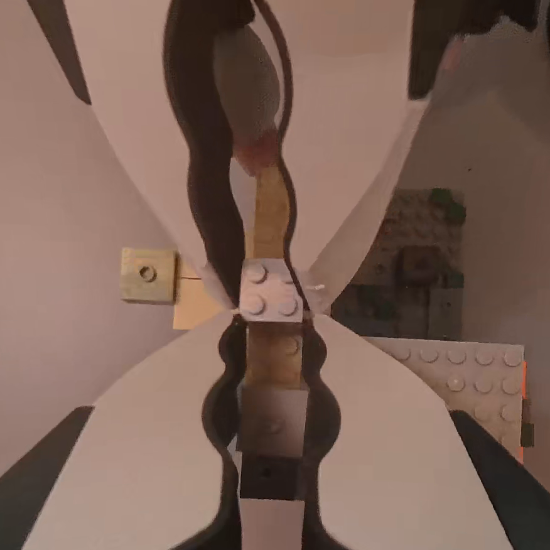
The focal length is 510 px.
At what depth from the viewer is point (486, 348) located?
0.143 meters

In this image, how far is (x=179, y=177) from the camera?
0.376ft

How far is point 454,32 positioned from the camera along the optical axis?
0.086 meters

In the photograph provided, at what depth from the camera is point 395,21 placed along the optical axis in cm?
8.8

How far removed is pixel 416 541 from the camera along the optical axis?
0.064 meters

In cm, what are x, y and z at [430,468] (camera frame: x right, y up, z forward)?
(2.5, -3.2, 7.7)

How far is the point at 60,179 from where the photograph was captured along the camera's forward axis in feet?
0.838

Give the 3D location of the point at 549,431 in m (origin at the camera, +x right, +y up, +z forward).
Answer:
(0.132, -0.077, 0.233)

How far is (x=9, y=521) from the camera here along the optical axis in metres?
0.066

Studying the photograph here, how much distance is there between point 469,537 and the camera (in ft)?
0.213

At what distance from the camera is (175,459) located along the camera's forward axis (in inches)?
3.08
